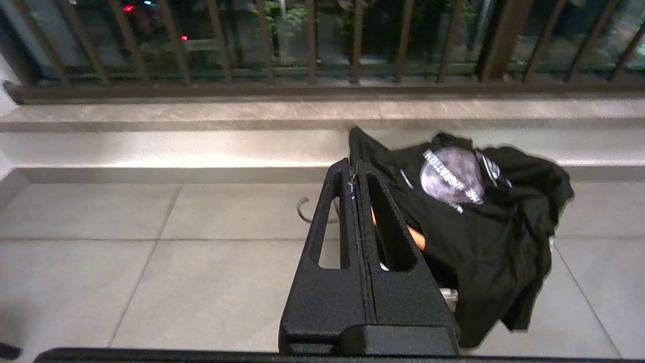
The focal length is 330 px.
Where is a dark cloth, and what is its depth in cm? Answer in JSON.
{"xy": [482, 198], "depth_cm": 65.3}
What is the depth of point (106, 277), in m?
0.904
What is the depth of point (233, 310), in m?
0.832
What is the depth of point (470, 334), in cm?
56.1
